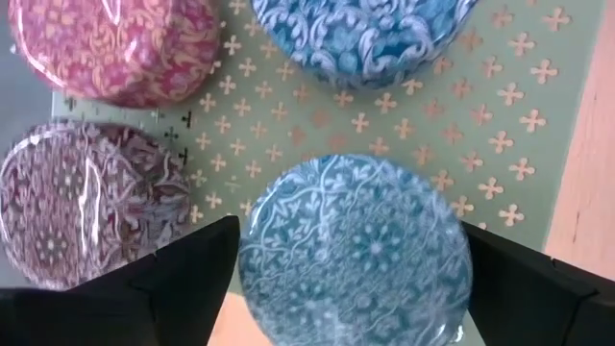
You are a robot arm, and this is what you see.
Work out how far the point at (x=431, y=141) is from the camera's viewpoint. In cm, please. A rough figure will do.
11
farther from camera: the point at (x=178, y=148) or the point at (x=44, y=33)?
point at (x=178, y=148)
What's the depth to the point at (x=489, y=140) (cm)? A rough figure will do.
10
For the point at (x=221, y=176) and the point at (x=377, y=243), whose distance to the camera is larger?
point at (x=221, y=176)
